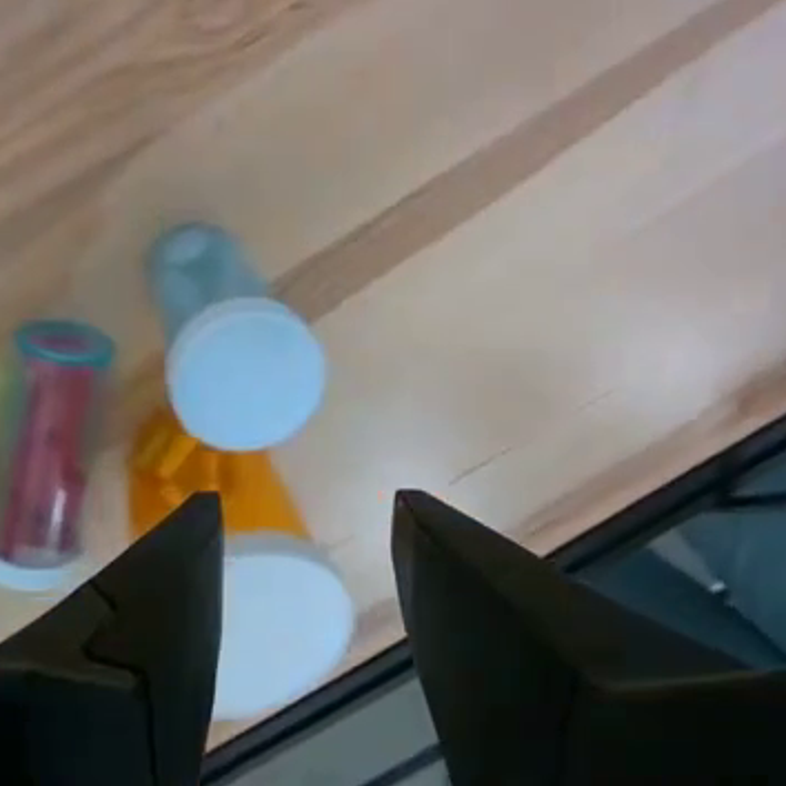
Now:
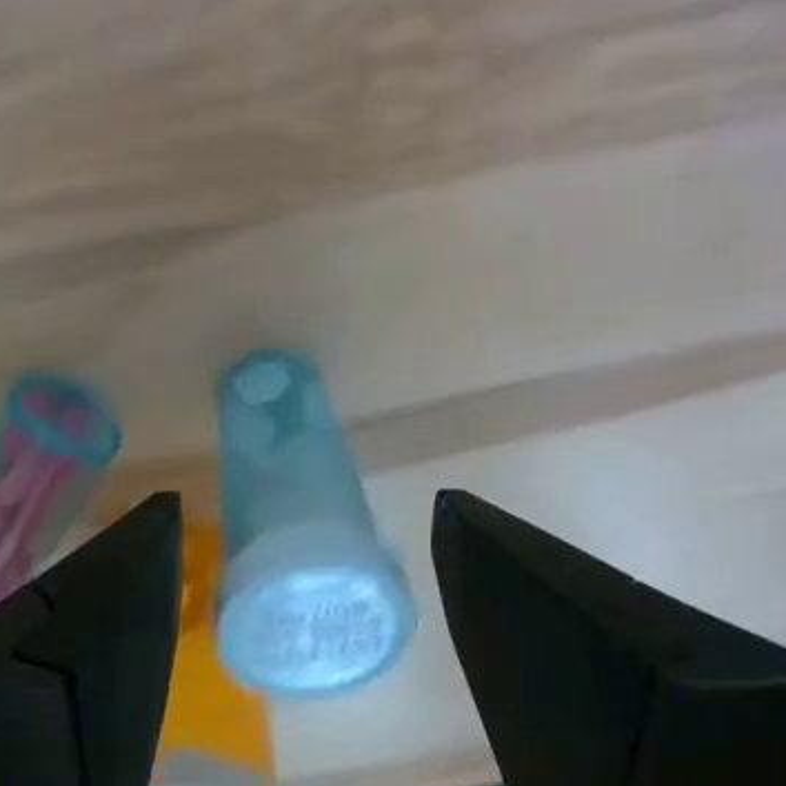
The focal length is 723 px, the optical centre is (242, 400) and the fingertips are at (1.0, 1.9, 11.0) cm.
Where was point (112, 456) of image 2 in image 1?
[111, 358]
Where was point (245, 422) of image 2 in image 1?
[177, 283]
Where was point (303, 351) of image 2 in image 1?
[214, 221]
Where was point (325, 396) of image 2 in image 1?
[241, 255]
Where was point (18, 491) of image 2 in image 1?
[53, 417]
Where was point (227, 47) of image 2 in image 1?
[81, 4]
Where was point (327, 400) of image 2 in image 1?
[248, 258]
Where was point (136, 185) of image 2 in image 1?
[50, 139]
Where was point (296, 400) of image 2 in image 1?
[216, 258]
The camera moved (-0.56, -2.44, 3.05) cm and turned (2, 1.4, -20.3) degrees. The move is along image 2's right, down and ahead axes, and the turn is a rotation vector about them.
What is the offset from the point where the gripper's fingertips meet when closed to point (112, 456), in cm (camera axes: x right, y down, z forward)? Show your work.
In image 1: (111, 358)
Lens distortion: small
Without the rotation = (111, 358) rotated by (-2, -1.4, 20.3) degrees = (112, 337)
Shift in y = 337 − 456 = -119 px
Pixels from centre = 337 − 400 = -63 px
Depth = (focal length × move down − pixels from centre × move ahead) / shift = (723 × (-2.44) − (-63) × 3.05) / (-119) = (-1764.12 − (-192.15)) / (-119) = -1571.97 / (-119) = 13.2 cm
Right of the camera = (x − centre x) × depth / focal length = (112 − 242) × 13.2 / 723 = -2.4 cm
Down from the camera = (y − centre y) × depth / focal length = (456 − 400) × 13.2 / 723 = 1.0 cm
From the fingertips = (right, down, depth) − fingertips = (-2.4, 1.0, 13.2) − (1.0, 1.9, 11.0) = (-3.4, -0.9, 2.2) cm
Would the fingertips close on that exact spot? no
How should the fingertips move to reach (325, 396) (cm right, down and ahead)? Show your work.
In image 1: (241, 255)
Lens distortion: small
Without the rotation = (241, 255) rotated by (-2, -1.4, 20.3) degrees = (269, 286)
Shift in y = 286 − 396 = -110 px
Pixels from centre = 286 − 400 = -114 px
Depth = (focal length × move down − pixels from centre × move ahead) / shift = (723 × (-2.44) − (-114) × 3.05) / (-110) = (-1764.12 − (-347.7)) / (-110) = -1416.42 / (-110) = 12.9 cm
Right of the camera = (x − centre x) × depth / focal length = (325 − 242) × 12.9 / 723 = 1.5 cm
Down from the camera = (y − centre y) × depth / focal length = (396 − 400) × 12.9 / 723 = -0.1 cm
From the fingertips = (right, down, depth) − fingertips = (1.5, -0.1, 12.9) − (1.0, 1.9, 11.0) = (0.5, -2.0, 1.9) cm
Would the fingertips close on that exact spot? no
